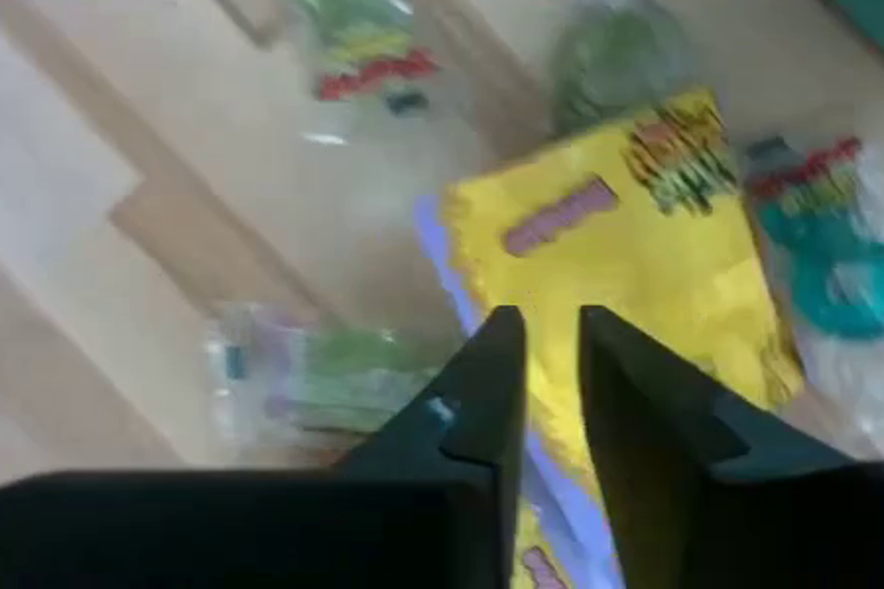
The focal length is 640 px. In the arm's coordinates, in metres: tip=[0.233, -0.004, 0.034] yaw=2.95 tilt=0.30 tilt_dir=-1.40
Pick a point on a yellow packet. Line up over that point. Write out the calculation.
Yellow packet: at (636, 264)
Going straight down, the gripper lands at: (568, 322)
Offset right in the picture ≈ 0.013 m
Offset up in the picture ≈ 0.012 m
Picture right, in the arm's axes = (cos(yaw), sin(yaw)) = (cos(2.95), sin(2.95)) = (-0.982, 0.190)
Picture up, in the arm's axes = (-sin(yaw), cos(yaw)) = (-0.190, -0.982)
Move = offset right × picture right + offset up × picture up = 0.013 × (-0.982, 0.190) + 0.012 × (-0.190, -0.982) = (-0.015, -0.009) m
New position = tip + move = (0.233, -0.004) + (-0.015, -0.009) = (0.218, -0.013) m
Distance to move = √((-0.015)² + (-0.009)²) = 0.017 m
Already lined up (within 0.02 m)? 0.017 < 0.02, so yes
